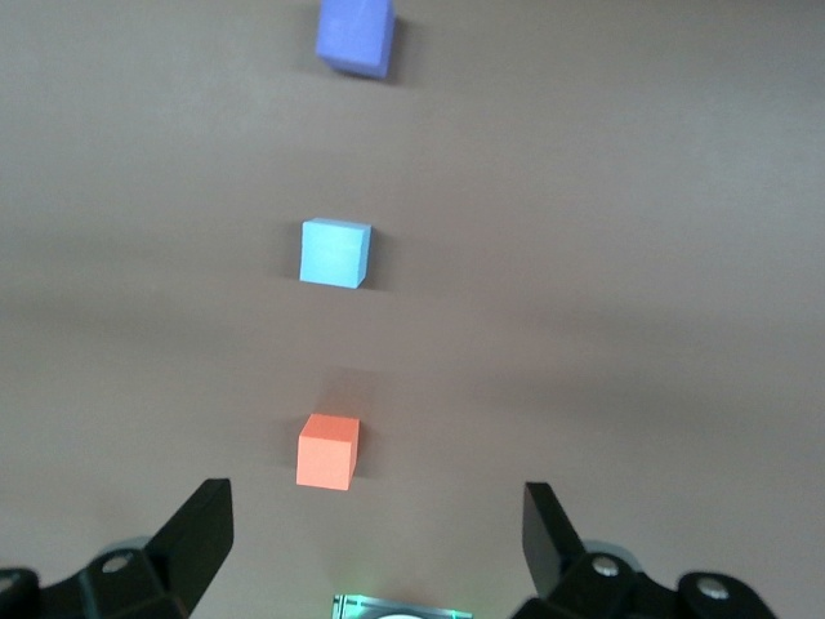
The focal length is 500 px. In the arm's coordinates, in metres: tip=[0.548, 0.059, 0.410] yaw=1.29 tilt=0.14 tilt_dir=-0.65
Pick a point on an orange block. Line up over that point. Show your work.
Orange block: pixel (328, 441)
Where the gripper would land: (420, 275)
Offset right in the picture ≈ -0.105 m
Offset up in the picture ≈ -0.180 m
Picture right, in the arm's axes = (cos(yaw), sin(yaw)) = (cos(1.29), sin(1.29)) = (0.277, 0.961)
Picture up, in the arm's axes = (-sin(yaw), cos(yaw)) = (-0.961, 0.277)
Move = offset right × picture right + offset up × picture up = -0.105 × (0.277, 0.961) + (-0.180) × (-0.961, 0.277) = (0.144, -0.151) m
Goal = tip + move = (0.548, 0.059) + (0.144, -0.151) = (0.692, -0.092) m
Length of the move = √(0.144² + (-0.151)²) = 0.209 m
Lined up already (within 0.02 m)? 0.209 ≥ 0.02, so no
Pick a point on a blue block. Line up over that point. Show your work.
Blue block: pixel (353, 44)
Where the gripper would land: (420, 275)
Offset right in the picture ≈ -0.056 m
Offset up in the picture ≈ 0.225 m
Picture right, in the arm's axes = (cos(yaw), sin(yaw)) = (cos(1.29), sin(1.29)) = (0.277, 0.961)
Picture up, in the arm's axes = (-sin(yaw), cos(yaw)) = (-0.961, 0.277)
Move = offset right × picture right + offset up × picture up = -0.056 × (0.277, 0.961) + 0.225 × (-0.961, 0.277) = (-0.232, 0.009) m
Goal = tip + move = (0.548, 0.059) + (-0.232, 0.009) = (0.316, 0.068) m
Length of the move = √((-0.232)² + 0.009²) = 0.232 m
Lined up already (within 0.02 m)? 0.232 ≥ 0.02, so no
